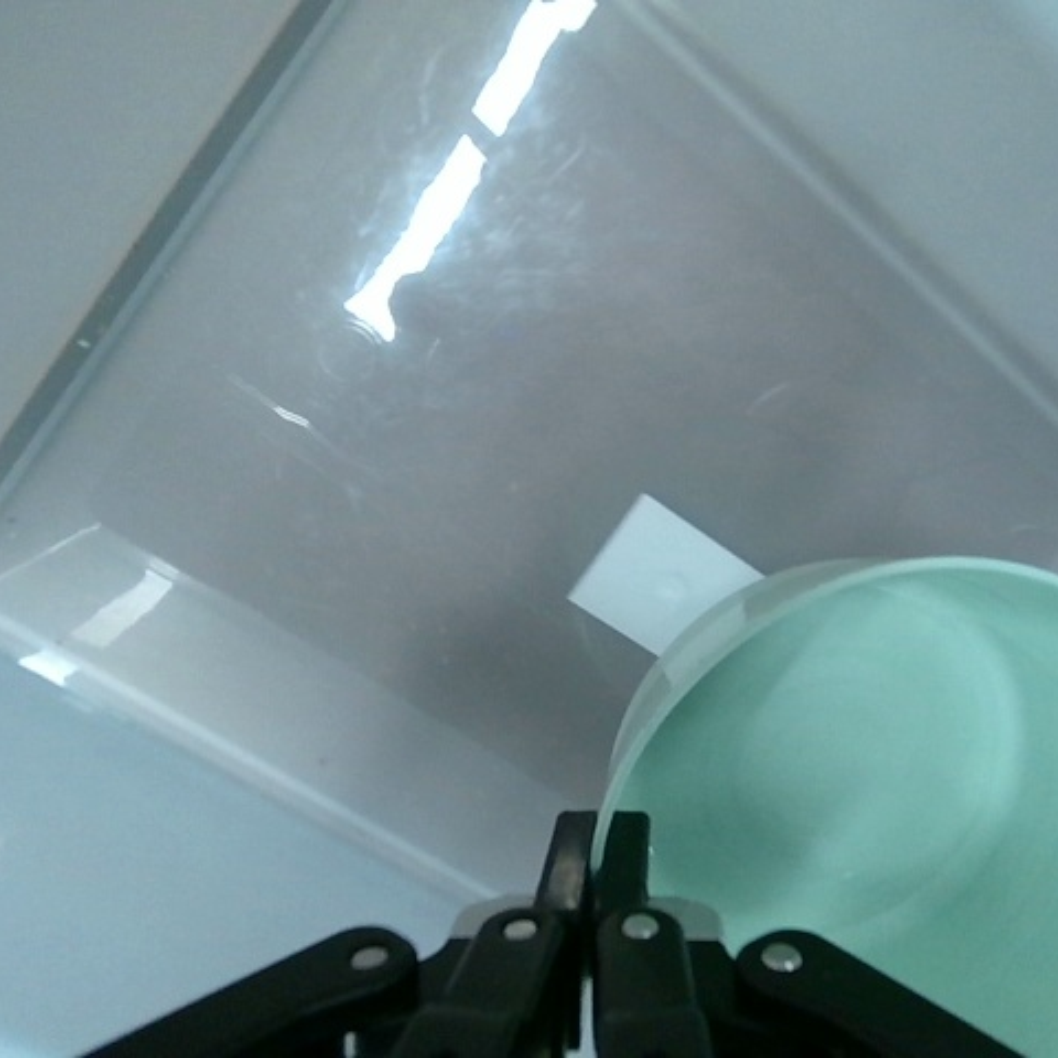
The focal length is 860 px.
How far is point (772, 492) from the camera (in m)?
0.223
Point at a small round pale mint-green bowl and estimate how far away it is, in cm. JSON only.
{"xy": [935, 818], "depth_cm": 20.6}
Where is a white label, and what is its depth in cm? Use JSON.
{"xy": [662, 576], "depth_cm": 22.4}
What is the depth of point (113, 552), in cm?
20.5
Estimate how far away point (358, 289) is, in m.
0.195
